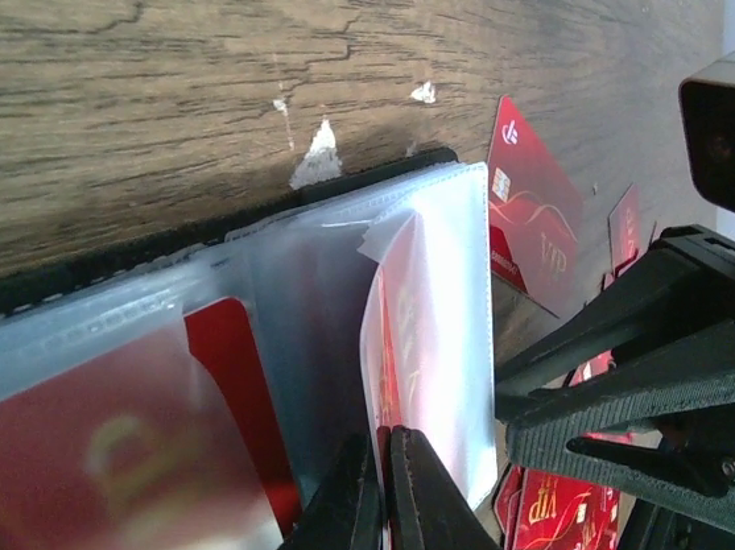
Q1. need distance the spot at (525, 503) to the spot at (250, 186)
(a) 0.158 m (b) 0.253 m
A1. a

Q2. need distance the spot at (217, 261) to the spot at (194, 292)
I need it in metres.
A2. 0.006 m

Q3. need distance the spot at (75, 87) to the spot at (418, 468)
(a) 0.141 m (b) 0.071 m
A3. b

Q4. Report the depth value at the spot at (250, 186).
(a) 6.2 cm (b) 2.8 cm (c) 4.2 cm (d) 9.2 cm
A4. d

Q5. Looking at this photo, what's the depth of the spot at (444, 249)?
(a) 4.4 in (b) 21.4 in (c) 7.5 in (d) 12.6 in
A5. a

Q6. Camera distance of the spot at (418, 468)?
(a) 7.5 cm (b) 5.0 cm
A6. a

